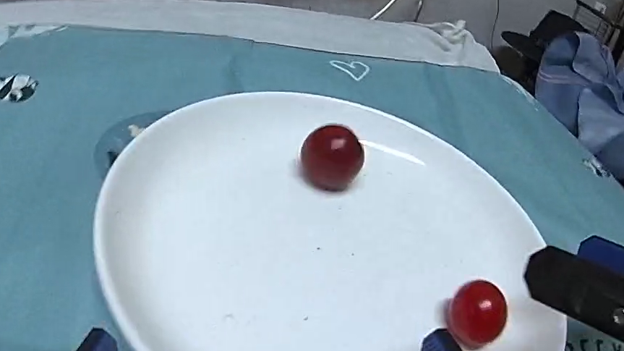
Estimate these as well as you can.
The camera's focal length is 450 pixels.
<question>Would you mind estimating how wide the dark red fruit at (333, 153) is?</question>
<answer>3.8 cm</answer>
